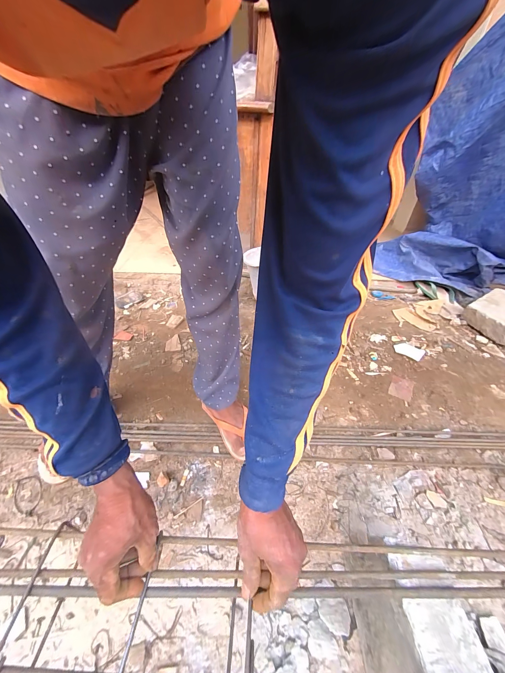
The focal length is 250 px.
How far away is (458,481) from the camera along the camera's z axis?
2.092 feet

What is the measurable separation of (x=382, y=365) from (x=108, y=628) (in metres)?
0.95

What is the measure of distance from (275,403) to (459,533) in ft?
2.02

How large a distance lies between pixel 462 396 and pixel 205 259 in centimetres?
91.2

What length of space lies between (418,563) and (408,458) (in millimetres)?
356

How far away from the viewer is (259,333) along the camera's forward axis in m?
0.28

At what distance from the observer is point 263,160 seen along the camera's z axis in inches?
39.20

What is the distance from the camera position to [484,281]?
1.20 metres

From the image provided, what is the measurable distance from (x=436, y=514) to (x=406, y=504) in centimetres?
6.2

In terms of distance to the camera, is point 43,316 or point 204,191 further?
point 204,191

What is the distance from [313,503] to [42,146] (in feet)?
2.67

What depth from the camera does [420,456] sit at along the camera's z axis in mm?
678

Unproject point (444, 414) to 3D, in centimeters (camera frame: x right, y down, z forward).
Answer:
(58.8, 23.8, 77.9)

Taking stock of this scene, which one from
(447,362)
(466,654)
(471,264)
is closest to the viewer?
(466,654)

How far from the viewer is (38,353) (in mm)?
249

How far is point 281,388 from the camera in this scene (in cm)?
27.4

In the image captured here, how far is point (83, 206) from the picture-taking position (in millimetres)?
400

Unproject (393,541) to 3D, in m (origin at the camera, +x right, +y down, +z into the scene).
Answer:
(0.210, 0.304, 0.378)

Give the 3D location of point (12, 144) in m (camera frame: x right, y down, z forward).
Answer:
(-0.322, -0.259, 0.343)

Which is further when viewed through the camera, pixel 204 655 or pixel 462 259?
pixel 462 259

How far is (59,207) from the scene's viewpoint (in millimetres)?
388

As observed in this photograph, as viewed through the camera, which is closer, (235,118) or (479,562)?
(235,118)

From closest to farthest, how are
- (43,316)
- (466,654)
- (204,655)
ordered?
1. (43,316)
2. (466,654)
3. (204,655)
